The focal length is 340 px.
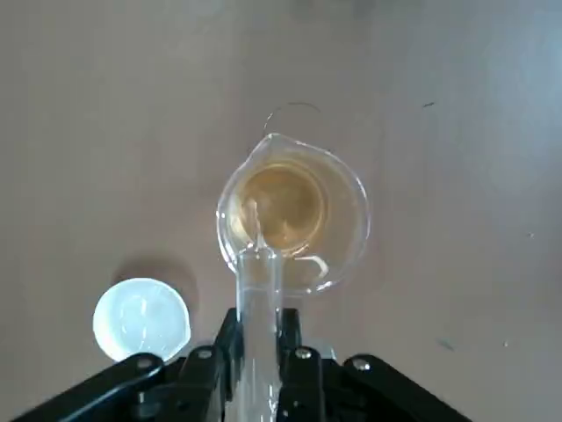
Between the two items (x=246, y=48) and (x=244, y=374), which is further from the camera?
(x=246, y=48)

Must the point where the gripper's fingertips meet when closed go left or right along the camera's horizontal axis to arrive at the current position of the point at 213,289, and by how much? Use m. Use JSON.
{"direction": "left", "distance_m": 0.046}

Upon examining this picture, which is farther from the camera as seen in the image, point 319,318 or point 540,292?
point 540,292

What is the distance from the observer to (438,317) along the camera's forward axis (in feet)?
0.966

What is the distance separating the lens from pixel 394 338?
0.292 metres

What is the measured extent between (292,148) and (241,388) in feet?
0.572

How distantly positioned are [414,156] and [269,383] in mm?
212

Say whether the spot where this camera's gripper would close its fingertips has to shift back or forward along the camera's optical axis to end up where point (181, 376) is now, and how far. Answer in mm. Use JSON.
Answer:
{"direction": "back", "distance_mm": 61}

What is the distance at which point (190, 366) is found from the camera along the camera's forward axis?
102 millimetres

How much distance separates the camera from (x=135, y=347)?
0.246 metres

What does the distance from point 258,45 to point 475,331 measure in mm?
301

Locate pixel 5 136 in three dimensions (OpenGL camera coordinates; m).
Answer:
(-0.196, 0.056, -0.240)

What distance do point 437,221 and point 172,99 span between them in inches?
9.12

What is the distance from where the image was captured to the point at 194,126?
0.253 meters

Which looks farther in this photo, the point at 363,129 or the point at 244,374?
the point at 363,129

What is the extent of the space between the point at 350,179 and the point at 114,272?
0.195 metres

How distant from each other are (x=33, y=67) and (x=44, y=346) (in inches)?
8.11

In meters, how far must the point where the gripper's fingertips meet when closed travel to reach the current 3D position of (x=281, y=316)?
0.018

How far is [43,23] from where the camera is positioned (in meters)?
0.234

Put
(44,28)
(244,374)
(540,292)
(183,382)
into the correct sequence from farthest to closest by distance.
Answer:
(540,292) → (44,28) → (244,374) → (183,382)

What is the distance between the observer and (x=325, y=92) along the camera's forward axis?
261 mm

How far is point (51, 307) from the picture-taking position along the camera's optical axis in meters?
0.257

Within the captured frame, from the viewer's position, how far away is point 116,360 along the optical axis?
242 millimetres

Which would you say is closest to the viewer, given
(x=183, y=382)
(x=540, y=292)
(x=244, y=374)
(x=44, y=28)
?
(x=183, y=382)

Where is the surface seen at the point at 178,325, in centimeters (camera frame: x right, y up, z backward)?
(-7.5, -8.0, -24.6)

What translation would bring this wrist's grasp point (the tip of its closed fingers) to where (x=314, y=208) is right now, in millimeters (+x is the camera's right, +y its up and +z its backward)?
(32, 56, -101)

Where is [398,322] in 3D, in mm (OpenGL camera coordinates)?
(99, -91, -291)
